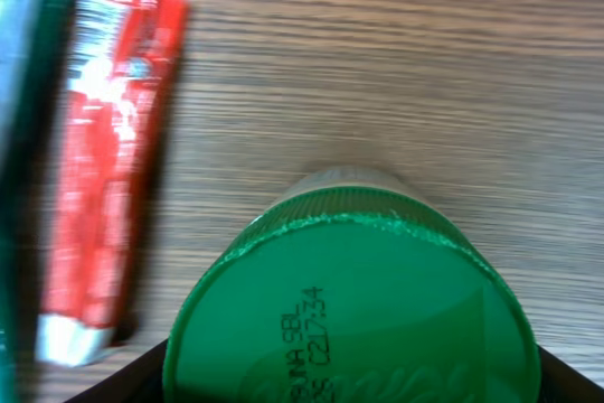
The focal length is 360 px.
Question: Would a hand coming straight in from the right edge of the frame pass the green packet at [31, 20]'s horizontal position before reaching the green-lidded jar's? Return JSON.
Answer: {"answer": "no"}

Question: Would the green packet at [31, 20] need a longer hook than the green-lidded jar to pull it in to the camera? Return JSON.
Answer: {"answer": "yes"}

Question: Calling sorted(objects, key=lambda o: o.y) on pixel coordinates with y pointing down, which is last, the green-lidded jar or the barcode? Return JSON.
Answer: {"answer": "the green-lidded jar"}

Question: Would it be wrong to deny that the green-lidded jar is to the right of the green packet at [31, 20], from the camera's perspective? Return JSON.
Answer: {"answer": "yes"}

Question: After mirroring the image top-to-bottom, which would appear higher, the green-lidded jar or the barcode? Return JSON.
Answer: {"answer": "the green-lidded jar"}

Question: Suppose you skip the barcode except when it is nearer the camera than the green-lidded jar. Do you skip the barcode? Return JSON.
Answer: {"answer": "yes"}

